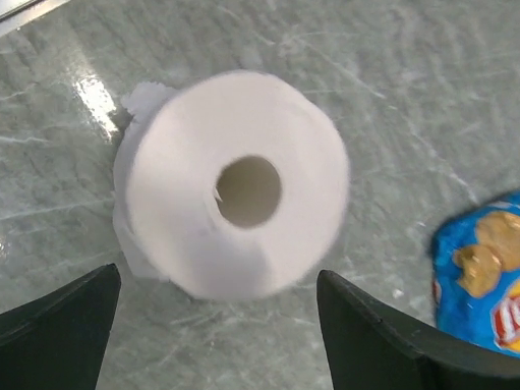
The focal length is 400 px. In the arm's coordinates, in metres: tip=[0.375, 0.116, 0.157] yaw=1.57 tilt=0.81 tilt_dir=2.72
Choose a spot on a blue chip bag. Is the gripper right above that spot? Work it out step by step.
Blue chip bag: at (508, 315)
Going straight down, the gripper lands at: (186, 254)
Offset right in the image ≈ 0.324 m
Offset up in the image ≈ -0.096 m
Image right, in the arm's axes = (cos(yaw), sin(yaw)) = (cos(1.57), sin(1.57)) = (0.001, 1.000)
Image up, in the arm's axes = (-sin(yaw), cos(yaw)) = (-1.000, 0.001)
Move = offset right × image right + offset up × image up = 0.324 × (0.001, 1.000) + (-0.096) × (-1.000, 0.001) = (0.096, 0.324) m
New position = tip + move = (0.375, 0.116) + (0.096, 0.324) = (0.471, 0.440) m
Length of the move = √(0.096² + 0.324²) = 0.338 m
Lined up (within 0.02 m)? 0.338 ≥ 0.02, so no
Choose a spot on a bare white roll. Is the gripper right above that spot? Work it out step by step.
Bare white roll: at (231, 174)
Going straight down, the gripper lands at: (186, 254)
Offset right in the image ≈ 0.025 m
Offset up in the image ≈ 0.037 m
Image right, in the arm's axes = (cos(yaw), sin(yaw)) = (cos(1.57), sin(1.57)) = (0.001, 1.000)
Image up, in the arm's axes = (-sin(yaw), cos(yaw)) = (-1.000, 0.001)
Move = offset right × image right + offset up × image up = 0.025 × (0.001, 1.000) + 0.037 × (-1.000, 0.001) = (-0.037, 0.025) m
New position = tip + move = (0.375, 0.116) + (-0.037, 0.025) = (0.338, 0.141) m
Length of the move = √((-0.037)² + 0.025²) = 0.045 m
Lined up (within 0.02 m)? 0.045 ≥ 0.02, so no
